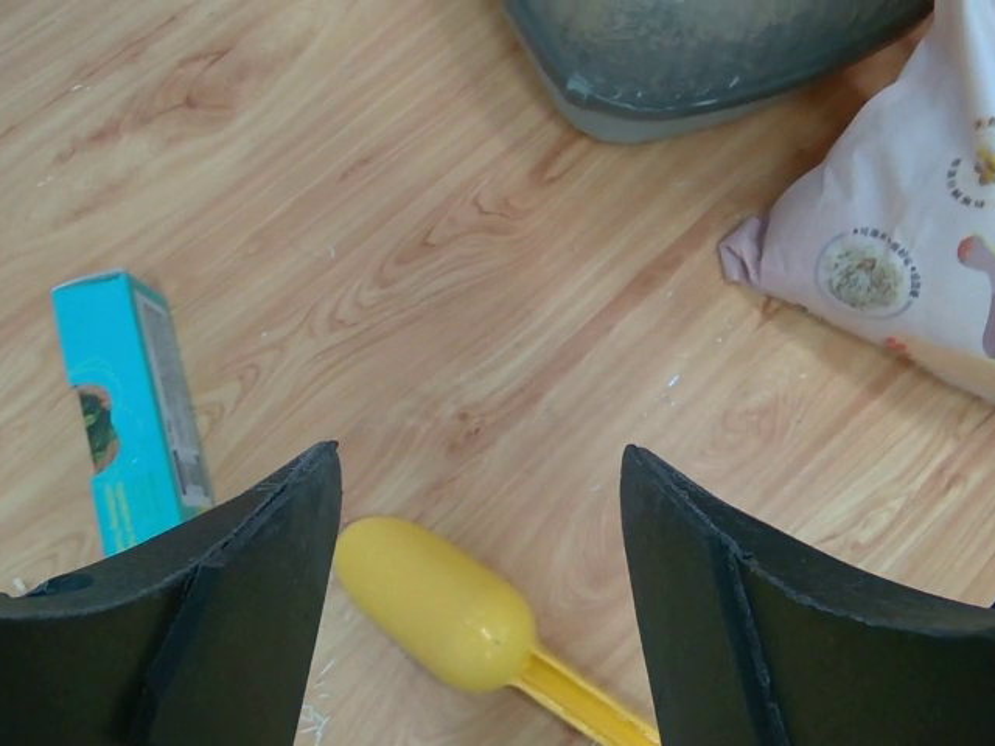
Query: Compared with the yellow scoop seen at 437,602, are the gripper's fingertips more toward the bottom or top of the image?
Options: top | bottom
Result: top
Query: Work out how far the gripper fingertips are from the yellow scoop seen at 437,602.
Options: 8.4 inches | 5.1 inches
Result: 8.4 inches
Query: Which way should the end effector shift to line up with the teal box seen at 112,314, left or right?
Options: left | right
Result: left
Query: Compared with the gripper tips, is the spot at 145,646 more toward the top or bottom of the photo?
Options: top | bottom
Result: bottom
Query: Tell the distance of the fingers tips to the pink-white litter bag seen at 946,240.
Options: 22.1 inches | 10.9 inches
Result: 10.9 inches
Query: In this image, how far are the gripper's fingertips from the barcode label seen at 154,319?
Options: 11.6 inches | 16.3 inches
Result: 11.6 inches
